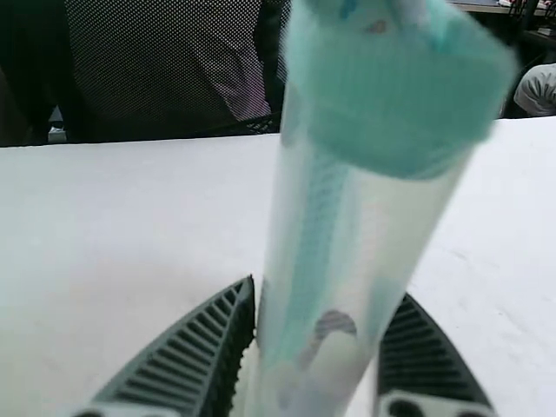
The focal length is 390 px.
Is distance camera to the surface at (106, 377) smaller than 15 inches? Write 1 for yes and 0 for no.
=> 1
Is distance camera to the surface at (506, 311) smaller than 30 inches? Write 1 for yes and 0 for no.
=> 1
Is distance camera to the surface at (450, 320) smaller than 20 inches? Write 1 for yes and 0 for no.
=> 1
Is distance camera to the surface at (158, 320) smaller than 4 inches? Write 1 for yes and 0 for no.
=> 0
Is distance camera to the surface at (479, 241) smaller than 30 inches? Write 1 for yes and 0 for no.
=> 1
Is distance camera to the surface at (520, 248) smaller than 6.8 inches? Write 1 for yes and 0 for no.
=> 0
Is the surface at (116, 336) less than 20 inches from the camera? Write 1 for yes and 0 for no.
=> 1
